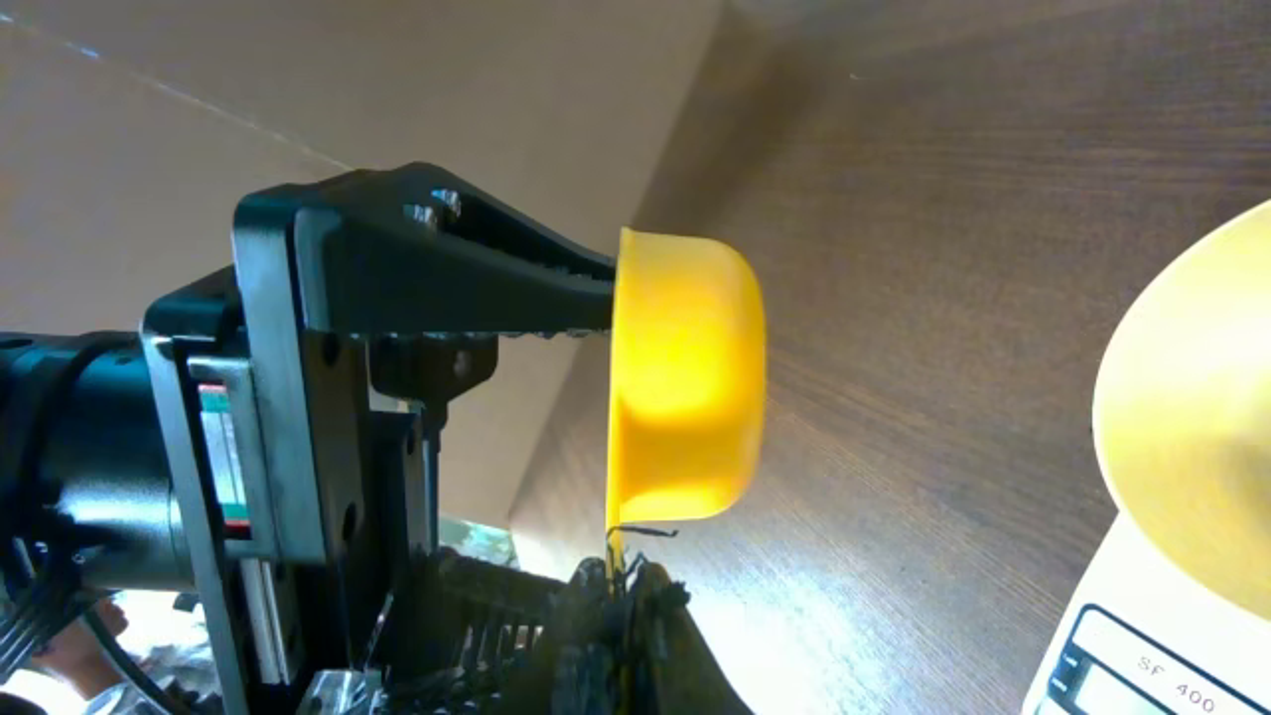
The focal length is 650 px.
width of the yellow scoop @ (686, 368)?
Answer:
Around 1.0 in
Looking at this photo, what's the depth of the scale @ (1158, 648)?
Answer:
Around 8.6 in
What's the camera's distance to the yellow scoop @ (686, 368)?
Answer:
Around 3.9 in
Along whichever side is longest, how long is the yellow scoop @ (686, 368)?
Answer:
Around 1.8 in
